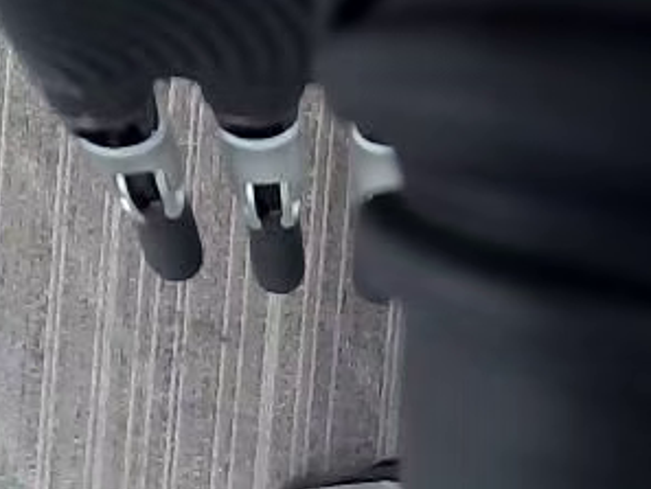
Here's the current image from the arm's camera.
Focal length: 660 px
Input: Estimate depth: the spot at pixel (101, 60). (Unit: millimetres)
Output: Approx. 86 mm
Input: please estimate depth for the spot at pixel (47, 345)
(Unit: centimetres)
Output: Approx. 64.3 cm
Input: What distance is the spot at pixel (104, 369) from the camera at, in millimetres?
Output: Approx. 639 mm
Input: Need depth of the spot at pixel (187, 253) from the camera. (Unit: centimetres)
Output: Approx. 20.3 cm
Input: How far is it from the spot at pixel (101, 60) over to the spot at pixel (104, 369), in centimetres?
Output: Approx. 60.0 cm
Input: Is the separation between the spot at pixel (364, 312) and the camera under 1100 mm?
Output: Yes
